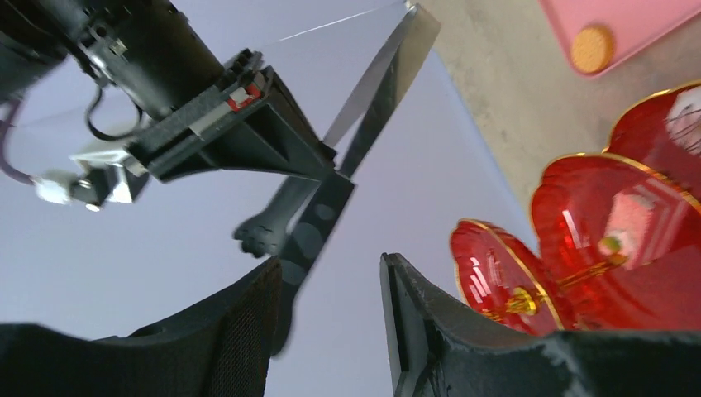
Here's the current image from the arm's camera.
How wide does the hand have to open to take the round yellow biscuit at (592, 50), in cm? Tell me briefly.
Close to 4.5 cm.
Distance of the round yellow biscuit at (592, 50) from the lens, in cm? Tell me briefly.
Somewhere near 38.4 cm.
